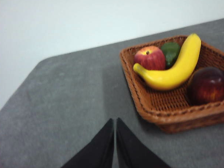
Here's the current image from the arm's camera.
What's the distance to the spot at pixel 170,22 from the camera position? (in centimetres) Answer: 69.4 cm
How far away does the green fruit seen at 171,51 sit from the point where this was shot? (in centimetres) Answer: 37.8 cm
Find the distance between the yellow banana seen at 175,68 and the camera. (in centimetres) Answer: 32.6 cm
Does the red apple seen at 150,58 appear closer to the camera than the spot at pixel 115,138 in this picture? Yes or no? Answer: no
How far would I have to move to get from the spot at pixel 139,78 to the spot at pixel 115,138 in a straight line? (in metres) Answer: 0.135 m
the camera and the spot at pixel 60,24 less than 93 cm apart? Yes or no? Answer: yes
